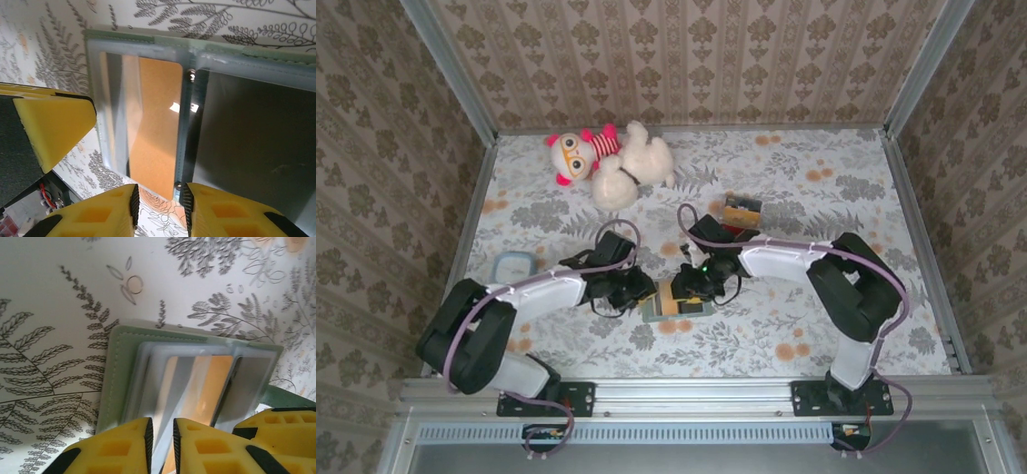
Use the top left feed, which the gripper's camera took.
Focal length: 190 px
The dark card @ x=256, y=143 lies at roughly 3 inches from the camera.
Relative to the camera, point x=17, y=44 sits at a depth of 8 inches.
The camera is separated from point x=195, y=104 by 4 inches.
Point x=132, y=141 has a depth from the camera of 5 inches.
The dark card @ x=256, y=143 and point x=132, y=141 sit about 3 inches from each other.
